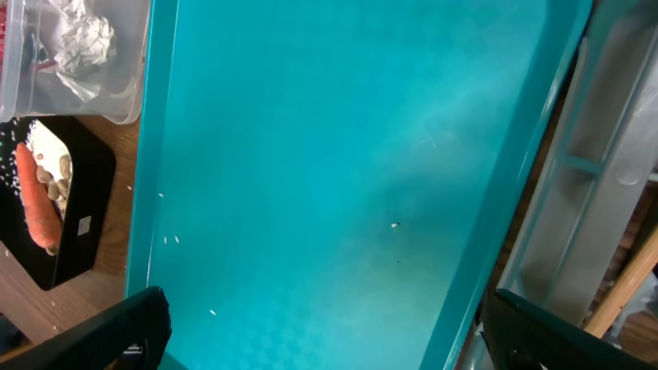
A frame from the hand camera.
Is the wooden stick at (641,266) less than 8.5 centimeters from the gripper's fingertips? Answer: no
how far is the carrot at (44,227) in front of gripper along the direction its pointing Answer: 25.3 centimeters
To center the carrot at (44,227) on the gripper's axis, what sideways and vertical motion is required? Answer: left by 32.8 centimeters, down by 13.4 centimeters
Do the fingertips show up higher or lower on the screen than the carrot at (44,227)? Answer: lower
